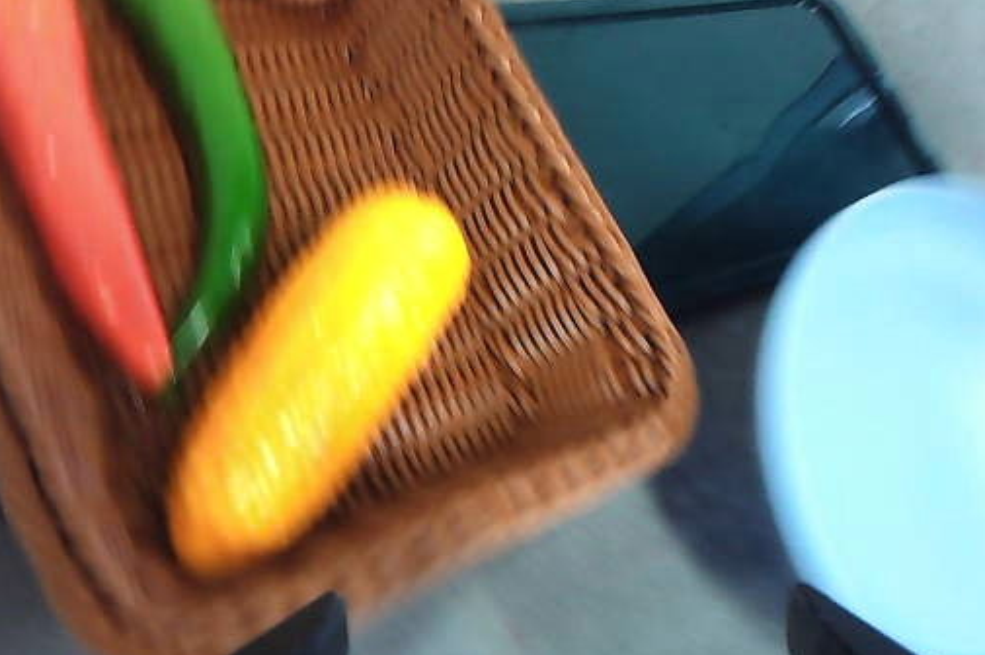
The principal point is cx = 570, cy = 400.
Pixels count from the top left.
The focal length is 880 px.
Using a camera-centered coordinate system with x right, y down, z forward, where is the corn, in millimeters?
[-67, -19, 260]

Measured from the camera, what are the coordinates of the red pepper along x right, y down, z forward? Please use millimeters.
[-164, -112, 258]

